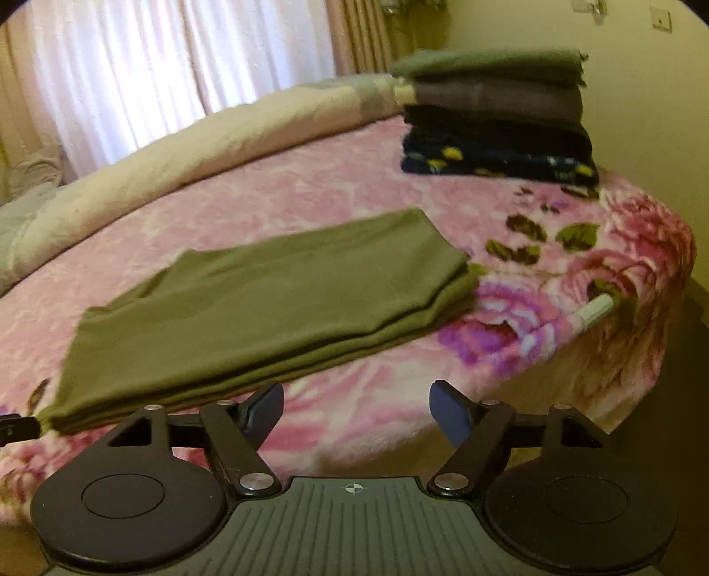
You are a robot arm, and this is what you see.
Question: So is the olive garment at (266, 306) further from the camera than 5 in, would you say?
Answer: Yes

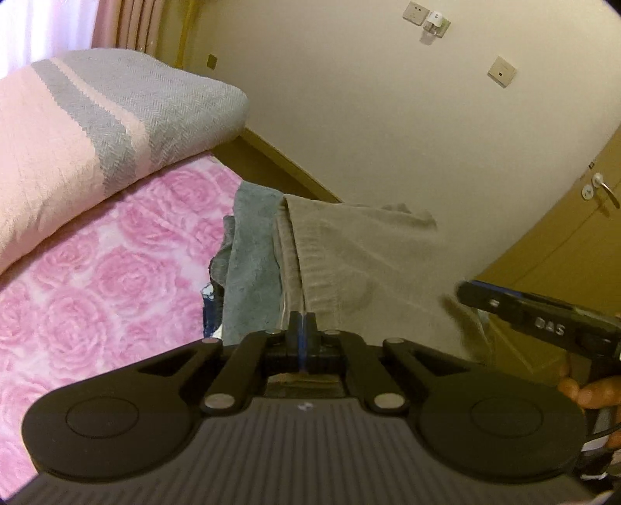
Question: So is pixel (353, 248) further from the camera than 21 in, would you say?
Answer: No

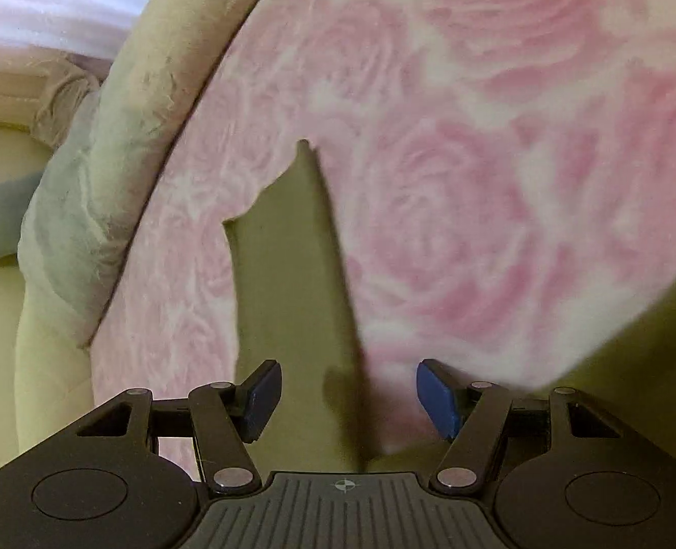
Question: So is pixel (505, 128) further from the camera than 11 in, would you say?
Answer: No

